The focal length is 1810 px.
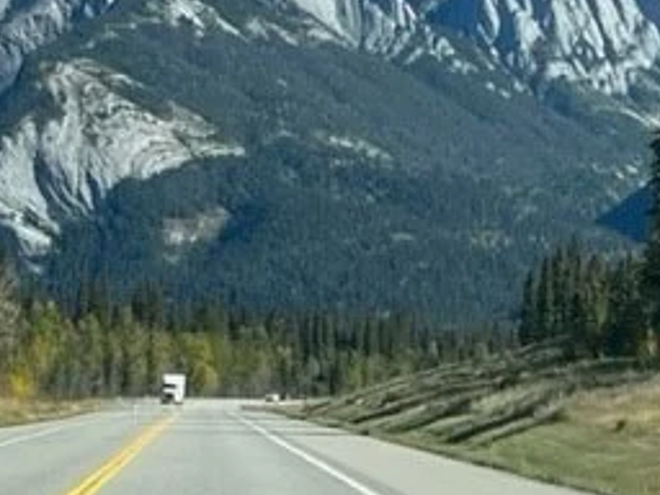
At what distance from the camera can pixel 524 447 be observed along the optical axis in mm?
45955

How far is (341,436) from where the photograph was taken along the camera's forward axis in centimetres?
6277

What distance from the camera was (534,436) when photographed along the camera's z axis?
48760mm

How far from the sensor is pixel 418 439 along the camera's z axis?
57.5 m

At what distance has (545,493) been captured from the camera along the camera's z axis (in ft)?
95.5

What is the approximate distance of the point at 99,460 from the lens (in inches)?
1558

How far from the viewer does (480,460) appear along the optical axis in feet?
137

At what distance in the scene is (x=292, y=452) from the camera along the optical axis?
46.2 metres

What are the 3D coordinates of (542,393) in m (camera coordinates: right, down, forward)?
(7.98, 5.46, 68.61)

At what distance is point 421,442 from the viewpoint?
5476 cm
